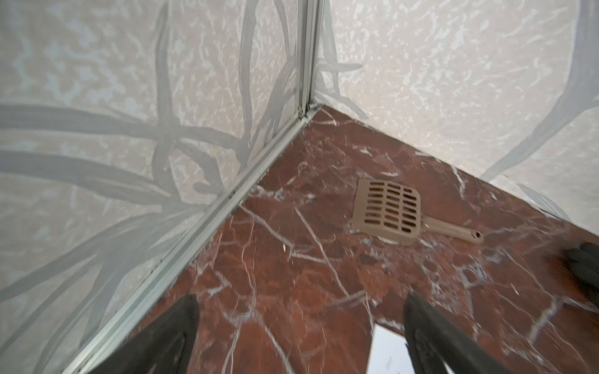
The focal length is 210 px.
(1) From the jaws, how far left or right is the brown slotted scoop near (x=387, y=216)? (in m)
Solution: Right by 0.133 m
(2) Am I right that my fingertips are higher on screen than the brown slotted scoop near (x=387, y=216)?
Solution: No
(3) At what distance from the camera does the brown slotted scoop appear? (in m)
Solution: Around 0.312 m
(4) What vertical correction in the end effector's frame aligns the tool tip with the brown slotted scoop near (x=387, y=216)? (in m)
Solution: Down by 0.091 m
